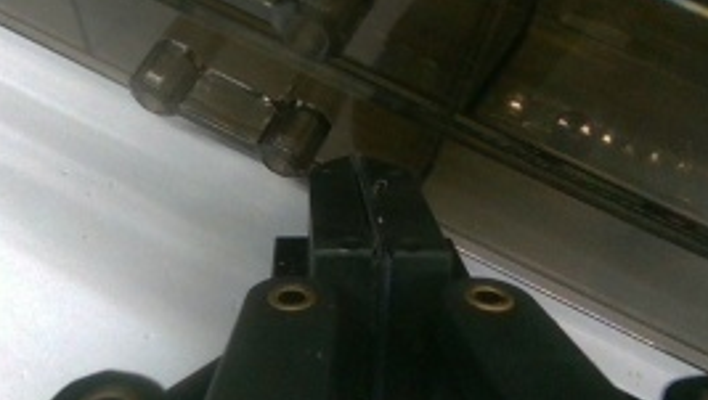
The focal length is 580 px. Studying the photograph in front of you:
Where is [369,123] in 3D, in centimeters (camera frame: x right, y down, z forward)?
(0.2, -1.2, 9.0)

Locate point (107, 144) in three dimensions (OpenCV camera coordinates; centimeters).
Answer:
(-5.0, -1.1, 11.1)

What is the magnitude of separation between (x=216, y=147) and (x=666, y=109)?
0.257 feet

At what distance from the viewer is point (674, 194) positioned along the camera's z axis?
0.083 meters

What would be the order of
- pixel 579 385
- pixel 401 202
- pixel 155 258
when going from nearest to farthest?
pixel 579 385 < pixel 401 202 < pixel 155 258

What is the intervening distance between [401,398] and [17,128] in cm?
9.1

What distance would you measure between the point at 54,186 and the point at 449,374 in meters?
0.082

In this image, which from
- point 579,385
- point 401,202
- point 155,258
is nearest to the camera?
point 579,385

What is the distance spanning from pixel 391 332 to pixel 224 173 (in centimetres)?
5.8

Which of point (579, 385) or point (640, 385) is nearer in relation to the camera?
point (579, 385)

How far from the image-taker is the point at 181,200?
4.32 inches

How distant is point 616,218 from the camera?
3.62 inches

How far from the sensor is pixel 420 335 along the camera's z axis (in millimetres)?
69

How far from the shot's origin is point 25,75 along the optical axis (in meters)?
0.114

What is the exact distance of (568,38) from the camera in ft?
0.228

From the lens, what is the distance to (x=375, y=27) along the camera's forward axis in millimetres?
79

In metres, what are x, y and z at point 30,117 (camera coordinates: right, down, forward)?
(-0.066, -0.017, 0.110)

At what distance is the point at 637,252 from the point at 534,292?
0.080 feet

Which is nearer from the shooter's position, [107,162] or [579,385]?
[579,385]

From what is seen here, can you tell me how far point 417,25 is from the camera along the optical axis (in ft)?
0.250

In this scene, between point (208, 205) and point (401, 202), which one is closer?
point (401, 202)

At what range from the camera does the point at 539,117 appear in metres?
0.082
